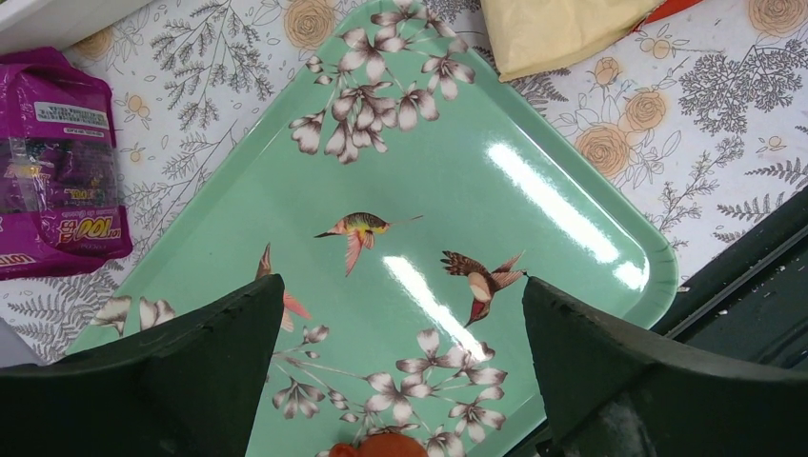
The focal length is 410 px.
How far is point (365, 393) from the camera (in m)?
0.329
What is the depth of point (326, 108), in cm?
30.8
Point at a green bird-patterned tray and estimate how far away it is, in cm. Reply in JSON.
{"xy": [416, 194], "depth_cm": 30.8}
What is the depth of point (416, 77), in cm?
29.8
